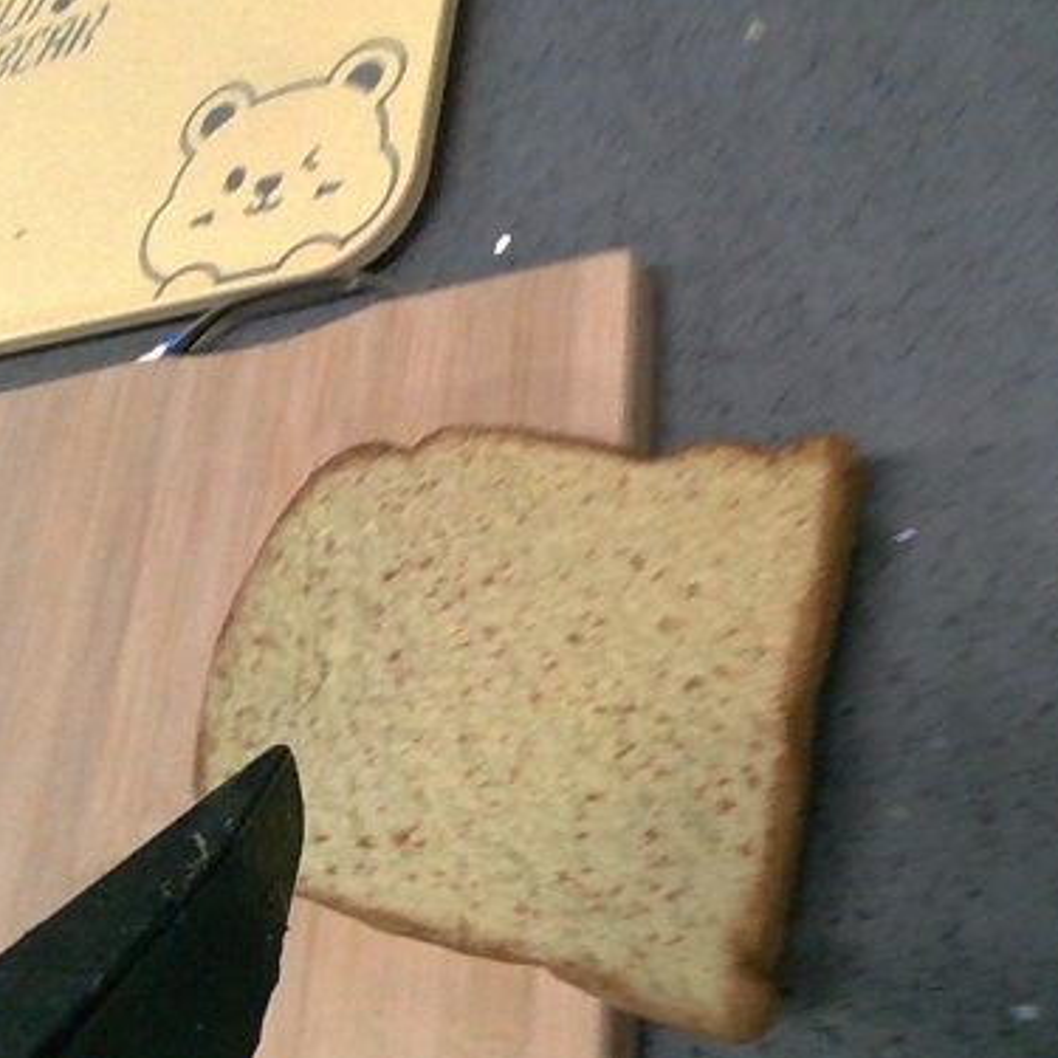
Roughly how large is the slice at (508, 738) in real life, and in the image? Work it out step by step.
Actual size ≈ 10.7 cm
Endpoints: (474, 952), (557, 442)
Size in pixels = √((557 − 474)² + (952 − 442)²) = 517 px
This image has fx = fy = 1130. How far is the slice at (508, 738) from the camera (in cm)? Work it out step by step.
Depth = focal length × actual size / size in pixels = 1130 × 10.7 / 517 = 23.4 cm
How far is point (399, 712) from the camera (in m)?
0.239
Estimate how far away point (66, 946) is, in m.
0.073
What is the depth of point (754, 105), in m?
0.312
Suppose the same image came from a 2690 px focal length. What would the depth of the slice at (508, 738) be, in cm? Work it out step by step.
Depth = focal length × actual size / size in pixels = 2690 × 10.7 / 517 = 55.7 cm
